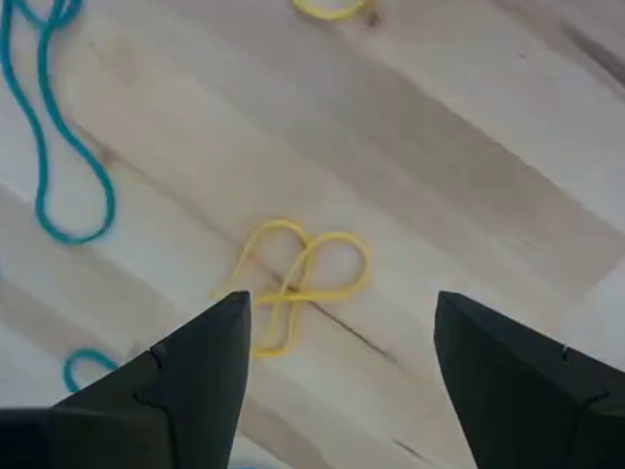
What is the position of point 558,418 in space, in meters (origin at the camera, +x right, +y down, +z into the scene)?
(0.034, 0.026, 0.064)

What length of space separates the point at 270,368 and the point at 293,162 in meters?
0.096

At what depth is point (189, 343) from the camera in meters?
0.076

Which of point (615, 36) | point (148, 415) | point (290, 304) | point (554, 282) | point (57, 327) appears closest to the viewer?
point (148, 415)

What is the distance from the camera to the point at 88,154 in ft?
0.633

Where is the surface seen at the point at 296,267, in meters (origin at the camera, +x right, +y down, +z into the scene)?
(-0.007, 0.014, 0.193)

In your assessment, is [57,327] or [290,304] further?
[57,327]

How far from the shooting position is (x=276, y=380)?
0.213m

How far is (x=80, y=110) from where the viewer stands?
187mm

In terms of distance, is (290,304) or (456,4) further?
(290,304)

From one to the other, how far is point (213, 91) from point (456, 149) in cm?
9.3

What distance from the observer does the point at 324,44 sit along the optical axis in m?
0.163

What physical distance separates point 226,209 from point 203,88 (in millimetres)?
48

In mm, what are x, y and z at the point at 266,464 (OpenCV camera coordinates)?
(-23, 116, 231)

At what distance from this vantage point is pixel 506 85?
0.515 feet

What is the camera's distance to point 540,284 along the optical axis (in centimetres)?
17.7

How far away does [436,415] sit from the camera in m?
0.204

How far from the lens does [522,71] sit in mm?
155

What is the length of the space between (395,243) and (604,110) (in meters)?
0.084

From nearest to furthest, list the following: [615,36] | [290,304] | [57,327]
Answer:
[615,36] < [290,304] < [57,327]

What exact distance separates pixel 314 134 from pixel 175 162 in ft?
0.192

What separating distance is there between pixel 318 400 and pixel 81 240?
0.130 m

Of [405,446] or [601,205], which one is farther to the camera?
[405,446]
